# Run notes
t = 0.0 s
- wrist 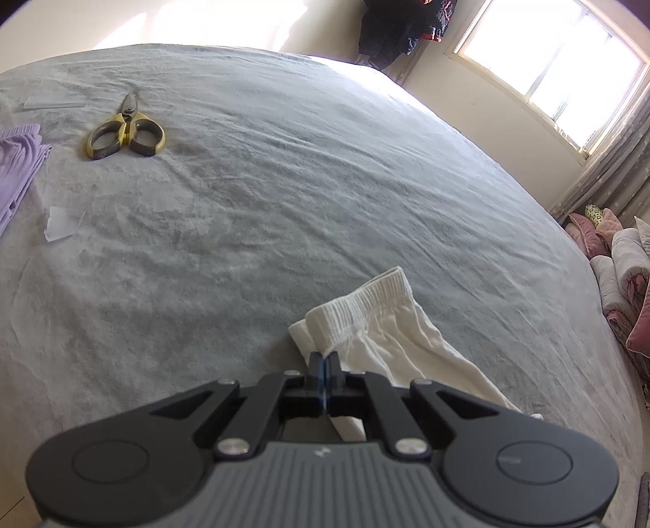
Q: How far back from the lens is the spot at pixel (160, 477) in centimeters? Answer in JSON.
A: {"value_cm": 4.7}
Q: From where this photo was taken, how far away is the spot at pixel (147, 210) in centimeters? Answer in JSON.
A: {"value_cm": 21.7}
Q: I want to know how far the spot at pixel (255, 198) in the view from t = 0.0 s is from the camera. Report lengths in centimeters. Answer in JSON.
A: {"value_cm": 28.0}
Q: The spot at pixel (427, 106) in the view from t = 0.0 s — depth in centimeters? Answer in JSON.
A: {"value_cm": 208.7}
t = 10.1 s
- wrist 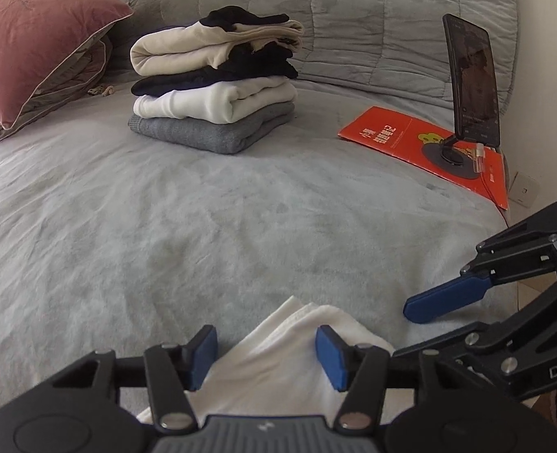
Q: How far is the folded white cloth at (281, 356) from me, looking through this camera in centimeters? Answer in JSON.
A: {"value_cm": 14.7}
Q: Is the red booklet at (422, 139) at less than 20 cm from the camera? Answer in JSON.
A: {"value": false}
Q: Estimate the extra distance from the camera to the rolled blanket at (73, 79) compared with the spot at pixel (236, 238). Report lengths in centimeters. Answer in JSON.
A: {"value_cm": 47.1}
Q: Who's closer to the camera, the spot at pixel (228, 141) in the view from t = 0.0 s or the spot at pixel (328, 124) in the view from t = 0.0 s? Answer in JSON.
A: {"value": "spot at pixel (228, 141) in the view from t = 0.0 s"}
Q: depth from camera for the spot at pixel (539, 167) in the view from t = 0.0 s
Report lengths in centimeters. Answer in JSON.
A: {"value_cm": 181.6}
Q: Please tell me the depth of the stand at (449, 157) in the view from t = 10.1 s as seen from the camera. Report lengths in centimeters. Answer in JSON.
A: {"value_cm": 35.7}
